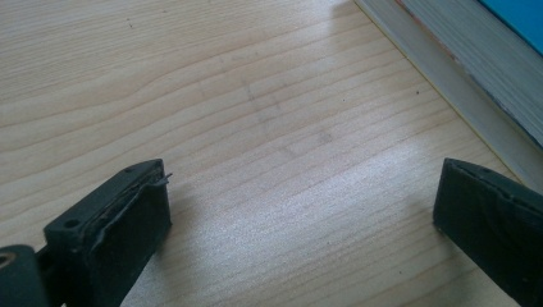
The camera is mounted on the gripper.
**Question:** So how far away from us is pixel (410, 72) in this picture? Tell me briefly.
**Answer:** It's roughly 127 mm from the lens.

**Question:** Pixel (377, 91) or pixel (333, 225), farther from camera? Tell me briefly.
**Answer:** It's pixel (377, 91).

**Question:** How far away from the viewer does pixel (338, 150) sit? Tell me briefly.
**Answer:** Somewhere near 110 mm.

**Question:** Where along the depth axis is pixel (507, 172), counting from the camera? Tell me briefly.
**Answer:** About 105 mm.

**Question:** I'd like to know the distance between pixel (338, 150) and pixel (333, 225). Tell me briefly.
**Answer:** It's about 30 mm.

